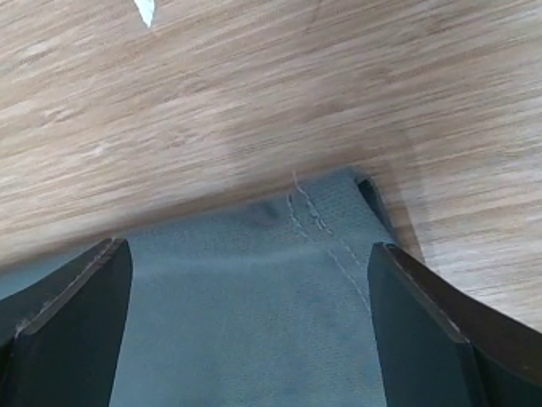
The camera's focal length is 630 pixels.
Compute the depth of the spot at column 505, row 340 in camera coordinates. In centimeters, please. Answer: 8.8 cm
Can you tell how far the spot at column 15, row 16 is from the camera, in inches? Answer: 8.4 in
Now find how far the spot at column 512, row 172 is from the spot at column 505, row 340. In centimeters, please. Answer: 9.7 cm
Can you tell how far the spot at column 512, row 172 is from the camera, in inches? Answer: 6.9 in
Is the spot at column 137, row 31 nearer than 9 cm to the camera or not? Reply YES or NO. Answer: NO
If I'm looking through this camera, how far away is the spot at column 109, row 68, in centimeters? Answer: 20.8 cm
